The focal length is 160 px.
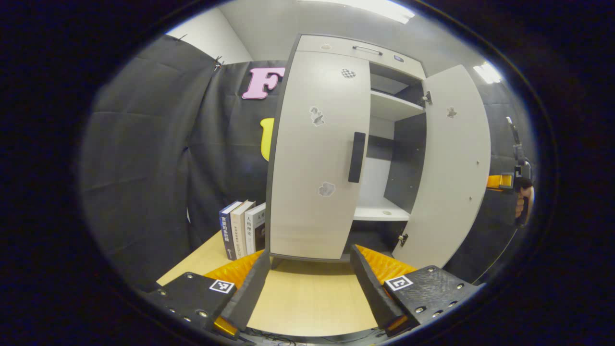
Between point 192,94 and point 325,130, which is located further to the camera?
point 192,94

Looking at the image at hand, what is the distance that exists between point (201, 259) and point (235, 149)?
75.8 centimetres

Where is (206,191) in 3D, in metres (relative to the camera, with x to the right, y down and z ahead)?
(-0.697, 0.130, 0.903)

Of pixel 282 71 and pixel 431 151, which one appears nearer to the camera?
pixel 431 151

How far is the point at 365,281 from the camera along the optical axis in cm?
8.7

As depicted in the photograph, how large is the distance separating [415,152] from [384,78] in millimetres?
394

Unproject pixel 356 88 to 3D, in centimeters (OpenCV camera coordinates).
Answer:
(16.0, -31.3, 39.5)

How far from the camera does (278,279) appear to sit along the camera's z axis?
1.598 feet

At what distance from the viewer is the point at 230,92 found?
2.753ft

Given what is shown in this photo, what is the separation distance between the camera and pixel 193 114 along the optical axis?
76.9 centimetres

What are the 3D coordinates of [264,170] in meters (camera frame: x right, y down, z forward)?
(-0.259, -0.030, 0.936)

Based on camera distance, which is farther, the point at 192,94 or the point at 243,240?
the point at 192,94

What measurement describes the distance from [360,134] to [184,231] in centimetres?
119.2

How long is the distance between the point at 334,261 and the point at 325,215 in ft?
0.780

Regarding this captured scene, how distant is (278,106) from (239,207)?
0.473 metres

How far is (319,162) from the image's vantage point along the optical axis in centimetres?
44.1

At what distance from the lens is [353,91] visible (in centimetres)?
39.8

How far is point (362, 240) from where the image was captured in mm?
641

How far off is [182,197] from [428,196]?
129.3cm

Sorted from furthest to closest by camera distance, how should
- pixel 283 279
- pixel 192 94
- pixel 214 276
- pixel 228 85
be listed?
pixel 228 85, pixel 192 94, pixel 283 279, pixel 214 276

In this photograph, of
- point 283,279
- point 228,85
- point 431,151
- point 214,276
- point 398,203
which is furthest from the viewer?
point 228,85

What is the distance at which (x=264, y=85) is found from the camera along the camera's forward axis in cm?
86.6

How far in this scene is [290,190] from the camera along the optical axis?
18.00 inches
